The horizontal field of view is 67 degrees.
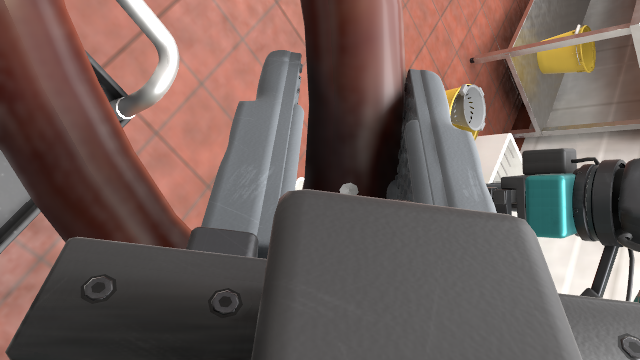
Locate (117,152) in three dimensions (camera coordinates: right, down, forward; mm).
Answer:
(-60, -8, 144)

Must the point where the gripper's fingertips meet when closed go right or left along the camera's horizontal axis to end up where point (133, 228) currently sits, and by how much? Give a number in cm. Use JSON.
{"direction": "left", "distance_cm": 6.3}

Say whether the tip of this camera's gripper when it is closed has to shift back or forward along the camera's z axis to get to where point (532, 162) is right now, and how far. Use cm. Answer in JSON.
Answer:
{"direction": "forward", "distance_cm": 26.1}

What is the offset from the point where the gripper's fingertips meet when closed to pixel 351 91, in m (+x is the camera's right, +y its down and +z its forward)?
(0.000, 0.001, -0.020)

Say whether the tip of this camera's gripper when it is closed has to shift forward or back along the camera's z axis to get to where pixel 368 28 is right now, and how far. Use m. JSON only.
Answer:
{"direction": "back", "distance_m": 0.023}

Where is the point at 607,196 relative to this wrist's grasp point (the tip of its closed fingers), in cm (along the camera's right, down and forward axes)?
(20.6, 3.9, 20.5)

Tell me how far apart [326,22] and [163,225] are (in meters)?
0.077

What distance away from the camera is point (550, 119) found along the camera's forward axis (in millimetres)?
3178

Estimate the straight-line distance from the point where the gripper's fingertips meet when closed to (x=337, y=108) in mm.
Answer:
20

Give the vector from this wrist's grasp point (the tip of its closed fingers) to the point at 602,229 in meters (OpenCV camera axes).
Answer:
(0.206, 0.064, 0.212)

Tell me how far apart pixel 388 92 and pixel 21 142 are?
4.05 inches

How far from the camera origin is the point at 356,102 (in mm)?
136

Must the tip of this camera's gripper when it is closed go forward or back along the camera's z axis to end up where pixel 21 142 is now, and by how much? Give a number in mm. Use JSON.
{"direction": "back", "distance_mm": 23}

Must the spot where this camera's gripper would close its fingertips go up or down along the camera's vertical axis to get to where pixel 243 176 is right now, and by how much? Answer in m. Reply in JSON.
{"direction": "down", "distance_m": 0.026}

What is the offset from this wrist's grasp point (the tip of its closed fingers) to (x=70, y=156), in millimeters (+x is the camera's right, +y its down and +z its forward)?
(-79, 20, -21)

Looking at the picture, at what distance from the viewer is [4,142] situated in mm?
136

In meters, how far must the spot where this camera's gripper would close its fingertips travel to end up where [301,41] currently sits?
1.854

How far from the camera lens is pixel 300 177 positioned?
177.0cm

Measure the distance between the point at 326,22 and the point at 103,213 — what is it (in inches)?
3.27

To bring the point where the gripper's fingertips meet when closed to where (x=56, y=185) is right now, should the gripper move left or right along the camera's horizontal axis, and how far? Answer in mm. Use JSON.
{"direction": "left", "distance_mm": 83}
